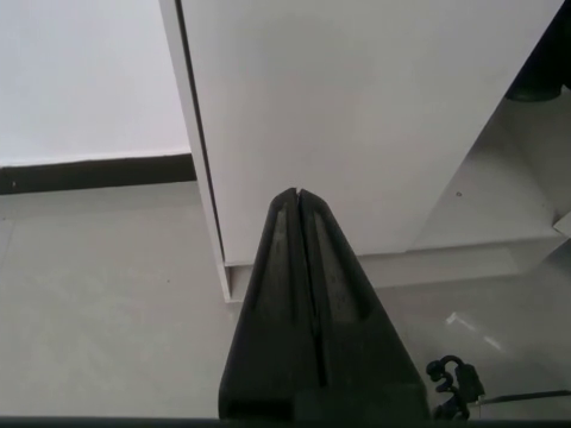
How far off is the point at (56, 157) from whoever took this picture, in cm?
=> about 66.5 cm
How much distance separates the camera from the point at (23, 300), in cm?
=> about 61.0 cm
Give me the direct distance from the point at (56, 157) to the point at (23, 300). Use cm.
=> about 25.0 cm
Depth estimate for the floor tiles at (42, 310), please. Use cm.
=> about 60.3 cm
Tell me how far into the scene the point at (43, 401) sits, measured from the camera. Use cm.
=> about 53.2 cm
